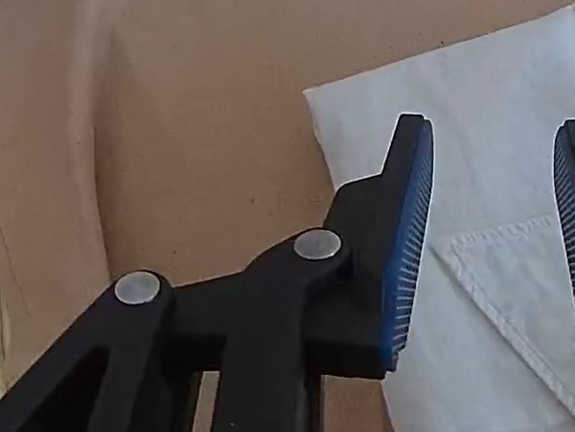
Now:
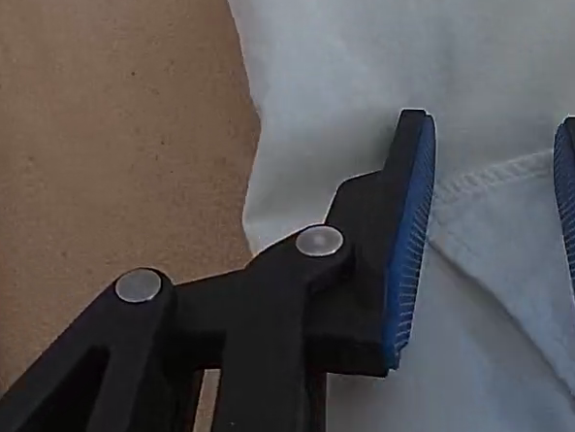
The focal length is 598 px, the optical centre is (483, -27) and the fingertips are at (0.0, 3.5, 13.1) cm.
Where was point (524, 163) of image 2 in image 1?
[520, 228]
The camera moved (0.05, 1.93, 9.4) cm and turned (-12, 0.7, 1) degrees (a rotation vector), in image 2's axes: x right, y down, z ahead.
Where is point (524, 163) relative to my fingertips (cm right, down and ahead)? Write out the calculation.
Match in image 1: (520, 228)
Lens distortion: too large to triangulate
Depth by eye: about 13.3 cm
Right of the camera: about 0.9 cm
Down from the camera: about 4.4 cm
From the fingertips = (right, down, depth) - fingertips = (0.9, 4.4, 13.3) - (0.0, 3.5, 13.1) = (0.9, 0.9, 0.2) cm
Would the fingertips close on that exact spot? yes
